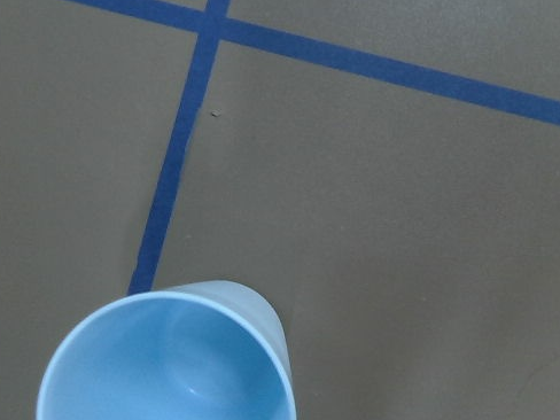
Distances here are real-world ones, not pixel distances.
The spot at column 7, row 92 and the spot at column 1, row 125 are 0.6 inches apart.
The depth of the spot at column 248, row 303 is 8.0 inches.
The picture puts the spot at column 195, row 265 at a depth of 9.4 inches.
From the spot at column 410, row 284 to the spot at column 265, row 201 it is 2.9 inches.
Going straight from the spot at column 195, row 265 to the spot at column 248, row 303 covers 1.8 inches.
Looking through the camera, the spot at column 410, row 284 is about 9.1 inches away.
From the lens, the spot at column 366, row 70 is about 9.0 inches away.
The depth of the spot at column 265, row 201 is 9.2 inches.
